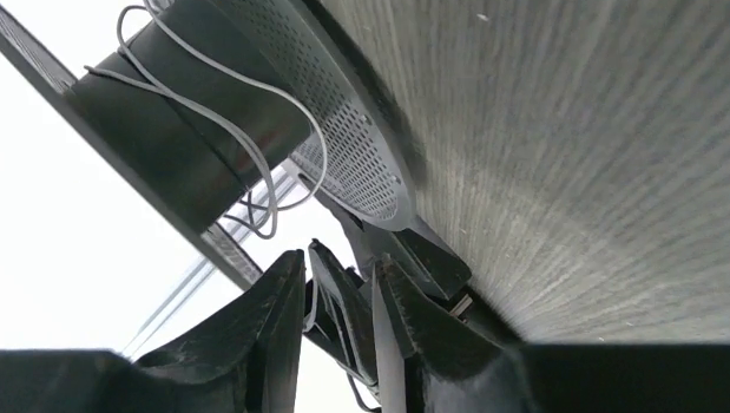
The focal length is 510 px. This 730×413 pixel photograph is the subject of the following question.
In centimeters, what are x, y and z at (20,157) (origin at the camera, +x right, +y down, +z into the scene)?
(-32.3, -4.6, 46.4)

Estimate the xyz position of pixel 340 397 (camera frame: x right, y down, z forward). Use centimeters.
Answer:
(-3.9, 29.8, 79.5)

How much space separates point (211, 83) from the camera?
0.619 ft

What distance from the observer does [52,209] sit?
535 mm

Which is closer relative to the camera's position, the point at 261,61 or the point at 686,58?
the point at 686,58

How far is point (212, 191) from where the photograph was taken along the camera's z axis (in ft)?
0.65

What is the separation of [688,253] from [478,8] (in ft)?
0.21

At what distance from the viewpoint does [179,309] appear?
85.9cm

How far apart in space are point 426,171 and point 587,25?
0.413ft

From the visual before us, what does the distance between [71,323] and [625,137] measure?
788 mm

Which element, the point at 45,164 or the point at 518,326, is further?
the point at 45,164

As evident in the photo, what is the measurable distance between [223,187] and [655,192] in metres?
0.15

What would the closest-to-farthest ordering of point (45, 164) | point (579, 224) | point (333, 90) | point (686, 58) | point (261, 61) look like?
point (686, 58) → point (579, 224) → point (333, 90) → point (261, 61) → point (45, 164)

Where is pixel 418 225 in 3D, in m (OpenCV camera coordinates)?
(0.032, 0.012, 0.307)

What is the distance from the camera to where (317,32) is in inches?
5.79

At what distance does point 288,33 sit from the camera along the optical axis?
0.526 ft

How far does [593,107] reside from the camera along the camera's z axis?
0.09 meters

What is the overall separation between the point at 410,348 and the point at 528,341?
30.4 centimetres

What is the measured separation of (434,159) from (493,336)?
0.740ft

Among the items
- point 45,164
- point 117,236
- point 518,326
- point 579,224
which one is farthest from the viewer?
point 117,236

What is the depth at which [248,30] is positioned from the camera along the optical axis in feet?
0.61

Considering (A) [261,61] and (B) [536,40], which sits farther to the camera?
(A) [261,61]

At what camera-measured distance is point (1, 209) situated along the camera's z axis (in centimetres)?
48.6
